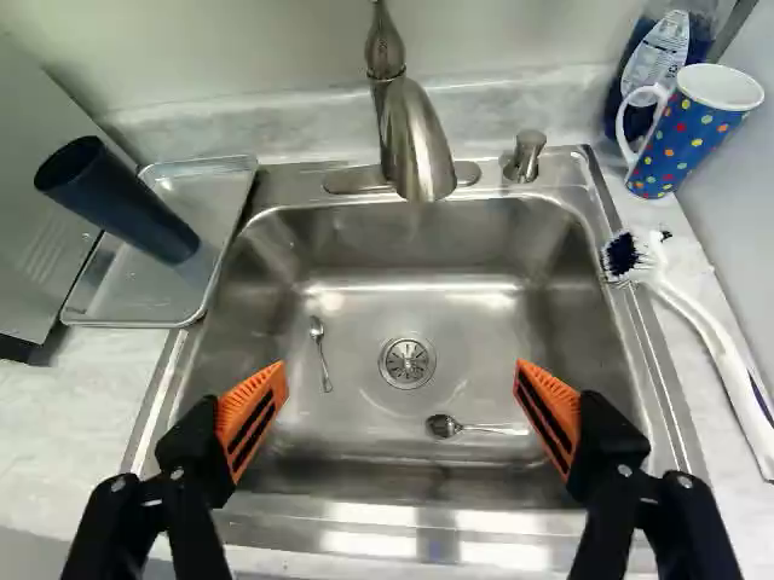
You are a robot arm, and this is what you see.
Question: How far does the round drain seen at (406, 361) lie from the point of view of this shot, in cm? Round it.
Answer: 57 centimeters

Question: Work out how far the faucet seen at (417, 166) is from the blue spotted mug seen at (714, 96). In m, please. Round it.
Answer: 0.35 meters

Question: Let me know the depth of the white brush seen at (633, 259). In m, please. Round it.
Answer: 0.33 meters

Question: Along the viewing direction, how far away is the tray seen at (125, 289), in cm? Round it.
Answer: 44 centimeters

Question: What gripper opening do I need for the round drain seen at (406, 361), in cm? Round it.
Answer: 11 centimeters

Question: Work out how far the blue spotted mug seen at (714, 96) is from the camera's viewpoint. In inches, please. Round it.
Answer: 12 inches

